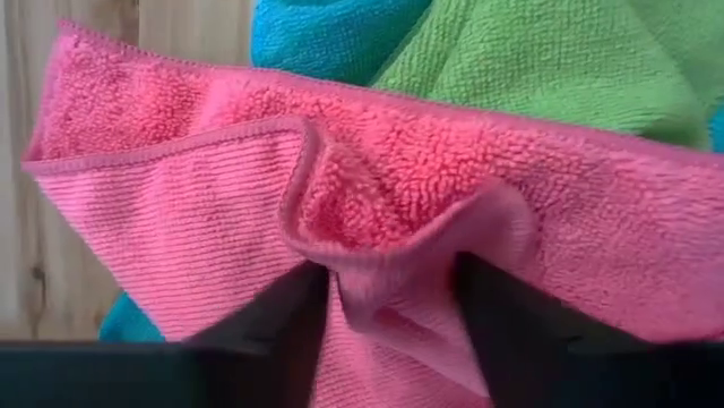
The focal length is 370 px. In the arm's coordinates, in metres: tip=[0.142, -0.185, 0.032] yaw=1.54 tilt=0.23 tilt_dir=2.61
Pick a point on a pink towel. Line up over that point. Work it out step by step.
Pink towel: pixel (373, 215)
Going straight down, the gripper lands at: (398, 271)
Error right in the picture ≈ -0.008 m
Error up in the picture ≈ 0.018 m
Picture right, in the arm's axes = (cos(yaw), sin(yaw)) = (cos(1.54), sin(1.54)) = (0.031, 1.000)
Picture up, in the arm's axes = (-sin(yaw), cos(yaw)) = (-1.000, 0.031)
Move = error right × picture right + error up × picture up = -0.008 × (0.031, 1.000) + 0.018 × (-1.000, 0.031) = (-0.018, -0.007) m
Target = tip + move = (0.142, -0.185) + (-0.018, -0.007) = (0.124, -0.192) m
Distance to move = √((-0.018)² + (-0.007)²) = 0.019 m
Lined up before moving (within 0.02 m)? 0.019 < 0.02, so yes
